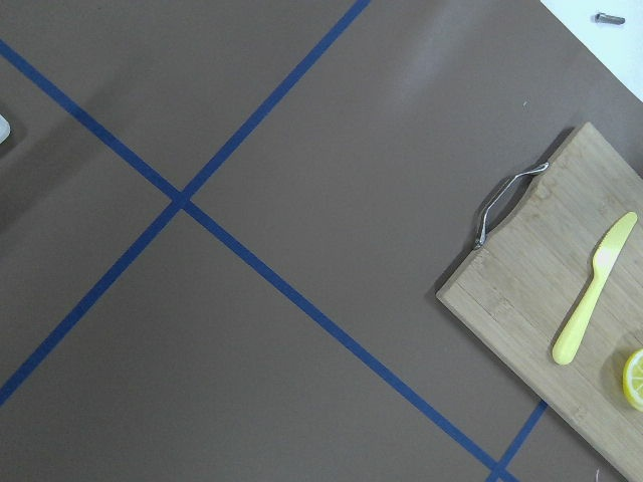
Between the spot at 599,215 and the spot at 20,43, the one lying at greater depth is the spot at 599,215.
The spot at 350,462 lies at roughly 43.3 centimetres from the camera.
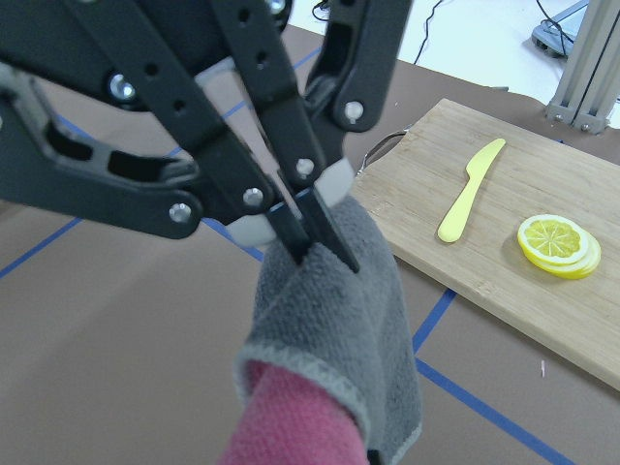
Between the spot at 206,39 and the spot at 428,147, the one lying at greater depth is the spot at 428,147.
The spot at 365,99 lies at roughly 13.2 centimetres from the camera.
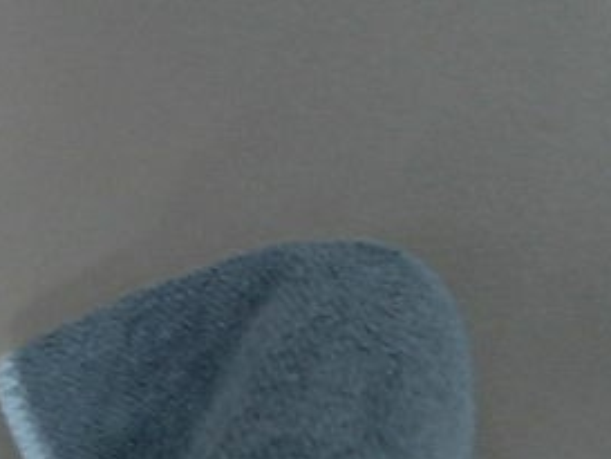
The spot at 101,155 lies at roughly 22.4 centimetres from the camera.
